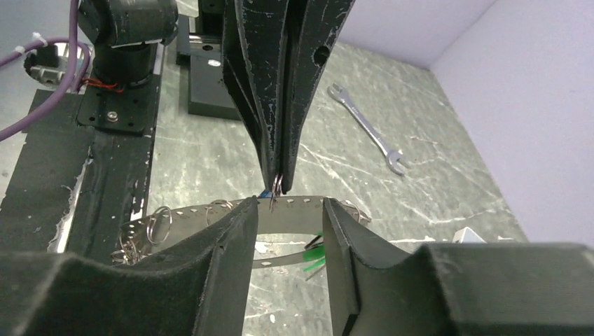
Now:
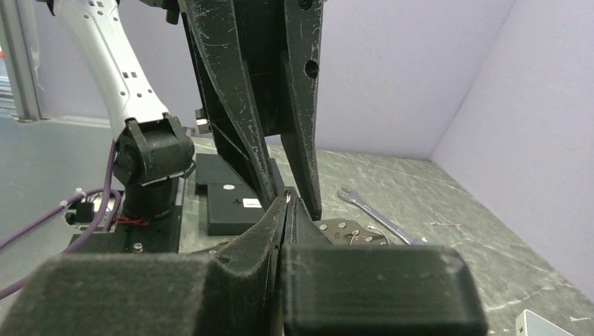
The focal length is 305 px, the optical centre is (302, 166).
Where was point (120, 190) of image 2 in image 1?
[87, 44]
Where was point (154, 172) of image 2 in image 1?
[127, 37]
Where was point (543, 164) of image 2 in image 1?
[537, 101]
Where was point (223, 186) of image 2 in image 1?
[208, 61]
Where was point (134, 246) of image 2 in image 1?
[109, 114]
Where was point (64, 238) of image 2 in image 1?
[26, 92]
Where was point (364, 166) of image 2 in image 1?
[361, 64]
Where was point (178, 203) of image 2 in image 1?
[157, 71]
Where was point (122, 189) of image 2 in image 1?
[90, 44]
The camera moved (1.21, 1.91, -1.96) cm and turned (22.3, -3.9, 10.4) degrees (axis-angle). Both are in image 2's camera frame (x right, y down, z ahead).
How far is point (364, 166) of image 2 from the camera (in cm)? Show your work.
Same point in image 1: (361, 64)
Lens distortion: small
Corrected for the turn = (361, 64) rotated by (-22.3, 3.9, -10.4) degrees = (371, 175)
Shift in y = 175 - 166 = 9 px, too small to triangulate
Estimated depth ~ 77.4 cm
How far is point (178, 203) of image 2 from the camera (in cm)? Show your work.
Same point in image 1: (157, 71)
Lens distortion: small
Corrected for the turn = (157, 71) rotated by (-22.3, 3.9, -10.4) degrees = (182, 217)
Shift in y = 217 - 203 = 14 px
Pixels from centre = 217 - 166 = 51 px
Depth = (focal length * move down - pixels from centre * move ahead) / shift = (305 * 1.91 - 51 * (-1.96)) / 14 = (582.55 - (-99.96)) / 14 = 682.51 / 14 = 48.8 cm
